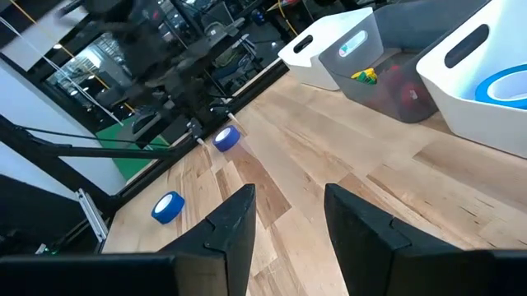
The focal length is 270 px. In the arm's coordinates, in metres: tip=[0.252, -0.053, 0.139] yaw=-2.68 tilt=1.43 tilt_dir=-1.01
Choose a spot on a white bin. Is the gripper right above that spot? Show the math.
White bin: at (476, 56)
Where the gripper would land: below the picture
Gap right in the picture ~ 0.174 m
Gap up in the picture ~ 0.192 m
Picture right, in the arm's axes = (cos(yaw), sin(yaw)) = (cos(-2.68), sin(-2.68)) = (-0.895, -0.445)
Picture up, in the arm's axes = (-sin(yaw), cos(yaw)) = (0.445, -0.895)
Move = gap right * picture right + gap up * picture up = 0.174 * (-0.895, -0.445) + 0.192 * (0.445, -0.895) = (-0.070, -0.249) m
Goal = tip + move = (0.252, -0.053) + (-0.070, -0.249) = (0.182, -0.302) m
Length of the move = sqrt((-0.070)**2 + (-0.249)**2) = 0.259 m
Lined up (within 0.02 m)? 0.259 >= 0.02, so no
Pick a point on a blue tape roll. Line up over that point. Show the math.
Blue tape roll: at (169, 205)
Where the gripper would land: below the picture
Gap right in the picture ~ -0.318 m
Gap up in the picture ~ 0.288 m
Picture right, in the arm's axes = (cos(yaw), sin(yaw)) = (cos(-2.68), sin(-2.68)) = (-0.895, -0.445)
Picture up, in the arm's axes = (-sin(yaw), cos(yaw)) = (0.445, -0.895)
Move = gap right * picture right + gap up * picture up = -0.318 * (-0.895, -0.445) + 0.288 * (0.445, -0.895) = (0.413, -0.116) m
Goal = tip + move = (0.252, -0.053) + (0.413, -0.116) = (0.665, -0.169) m
Length of the move = sqrt(0.413**2 + (-0.116)**2) = 0.429 m
Lined up before the move (within 0.02 m)? 0.429 >= 0.02, so no
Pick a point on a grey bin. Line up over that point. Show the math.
Grey bin: at (416, 23)
Where the gripper would land: below the picture
Gap right in the picture ~ 0.187 m
Gap up in the picture ~ 0.337 m
Picture right, in the arm's axes = (cos(yaw), sin(yaw)) = (cos(-2.68), sin(-2.68)) = (-0.895, -0.445)
Picture up, in the arm's axes = (-sin(yaw), cos(yaw)) = (0.445, -0.895)
Move = gap right * picture right + gap up * picture up = 0.187 * (-0.895, -0.445) + 0.337 * (0.445, -0.895) = (-0.017, -0.385) m
Goal = tip + move = (0.252, -0.053) + (-0.017, -0.385) = (0.235, -0.438) m
Length of the move = sqrt((-0.017)**2 + (-0.385)**2) = 0.385 m
Lined up before the move (within 0.02 m)? 0.385 >= 0.02, so no
